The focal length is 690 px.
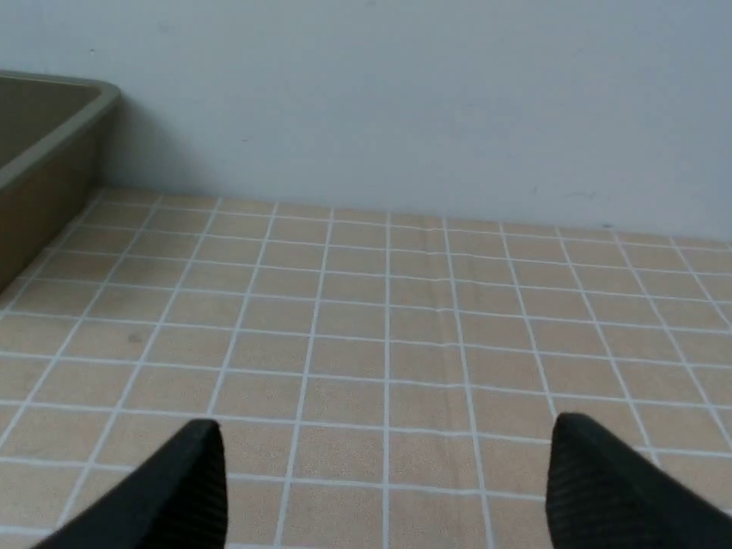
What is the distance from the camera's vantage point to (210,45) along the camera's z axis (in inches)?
20.97

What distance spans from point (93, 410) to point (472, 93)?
35.7 centimetres

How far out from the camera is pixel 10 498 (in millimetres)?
313

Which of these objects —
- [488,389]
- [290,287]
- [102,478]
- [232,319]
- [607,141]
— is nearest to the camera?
[102,478]

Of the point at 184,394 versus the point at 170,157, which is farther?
the point at 170,157

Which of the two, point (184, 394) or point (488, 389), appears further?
point (488, 389)

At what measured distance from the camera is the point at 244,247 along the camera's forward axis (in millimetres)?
523

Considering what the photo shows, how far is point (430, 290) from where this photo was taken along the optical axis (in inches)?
19.31

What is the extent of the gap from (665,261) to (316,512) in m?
0.376

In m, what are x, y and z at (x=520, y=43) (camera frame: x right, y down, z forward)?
(0.115, -0.172, 0.519)

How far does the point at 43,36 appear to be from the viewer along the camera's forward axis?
21.16 inches

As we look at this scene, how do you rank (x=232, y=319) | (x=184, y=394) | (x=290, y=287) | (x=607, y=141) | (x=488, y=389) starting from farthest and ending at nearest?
1. (x=607, y=141)
2. (x=290, y=287)
3. (x=232, y=319)
4. (x=488, y=389)
5. (x=184, y=394)

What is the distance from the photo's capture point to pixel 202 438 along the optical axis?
4.10 inches

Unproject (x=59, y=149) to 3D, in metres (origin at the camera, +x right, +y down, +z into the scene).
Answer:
(-0.191, -0.078, 0.436)

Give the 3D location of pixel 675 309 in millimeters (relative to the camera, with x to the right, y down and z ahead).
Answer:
(222, 25, 497)

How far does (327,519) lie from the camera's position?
1.038 feet

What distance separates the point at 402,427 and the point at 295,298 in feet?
0.446

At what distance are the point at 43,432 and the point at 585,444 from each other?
318 mm

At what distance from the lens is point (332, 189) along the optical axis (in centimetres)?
58.8

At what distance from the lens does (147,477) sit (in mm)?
93

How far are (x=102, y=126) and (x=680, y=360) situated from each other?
44.9cm

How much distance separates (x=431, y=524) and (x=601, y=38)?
1.238 ft

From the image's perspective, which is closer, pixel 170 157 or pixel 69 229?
pixel 69 229
